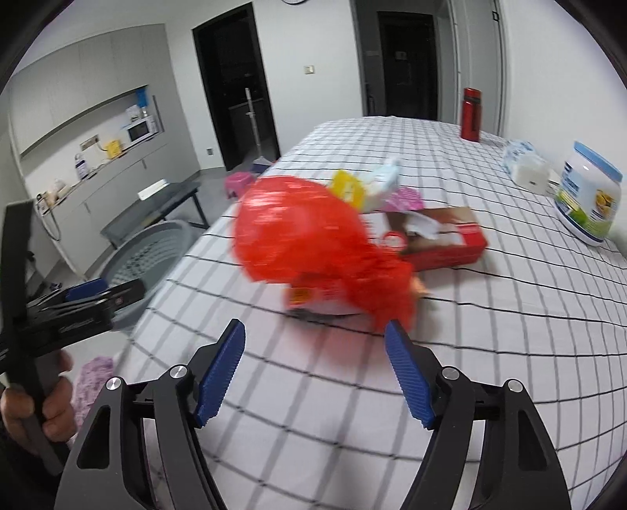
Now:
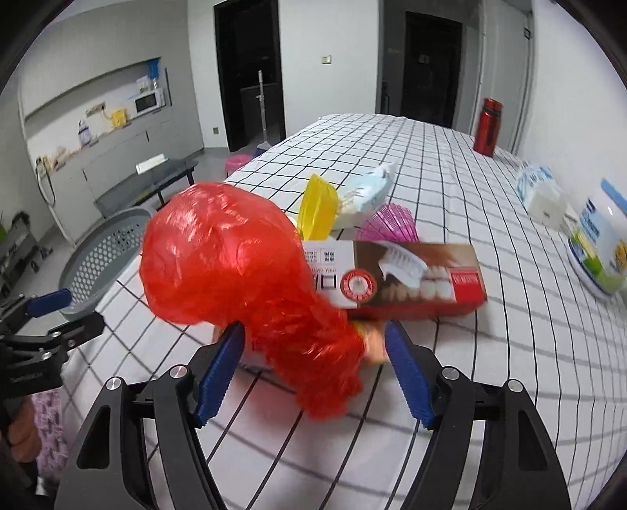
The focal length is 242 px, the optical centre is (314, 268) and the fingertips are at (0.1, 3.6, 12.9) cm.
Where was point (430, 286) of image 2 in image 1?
[444, 237]
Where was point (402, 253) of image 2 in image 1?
[419, 217]
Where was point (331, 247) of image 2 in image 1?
[368, 218]
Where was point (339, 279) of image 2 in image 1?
[379, 239]
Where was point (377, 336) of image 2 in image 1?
[414, 277]
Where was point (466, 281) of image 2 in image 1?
[472, 231]
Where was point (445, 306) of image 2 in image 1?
[459, 249]
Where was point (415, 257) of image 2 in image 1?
[429, 219]
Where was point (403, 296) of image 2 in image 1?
[427, 245]
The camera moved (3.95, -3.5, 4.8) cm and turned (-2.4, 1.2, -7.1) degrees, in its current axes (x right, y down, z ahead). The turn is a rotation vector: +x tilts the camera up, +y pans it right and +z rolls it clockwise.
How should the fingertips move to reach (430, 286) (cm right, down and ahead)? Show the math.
Same point in image 1: (444, 237)
Lens distortion: too large to triangulate
Depth ~ 15.5 cm
Right of the camera ~ 8.1 cm
Down from the camera ~ 1.3 cm
Offset = (right, down, depth) - fingertips = (8.1, 1.3, 15.5) - (0.1, 3.6, 12.9) = (8.0, -2.3, 2.6) cm
Would closing now pinch that exact spot? no
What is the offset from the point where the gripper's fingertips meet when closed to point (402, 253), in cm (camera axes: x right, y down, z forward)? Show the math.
Same point in image 1: (419, 217)
Lens distortion: too large to triangulate
Depth ~ 16.8 cm
Right of the camera ~ 6.4 cm
Down from the camera ~ -1.1 cm
Offset = (right, down, depth) - fingertips = (6.4, -1.1, 16.8) - (0.1, 3.6, 12.9) = (6.3, -4.7, 3.9) cm
Would closing now pinch that exact spot? no
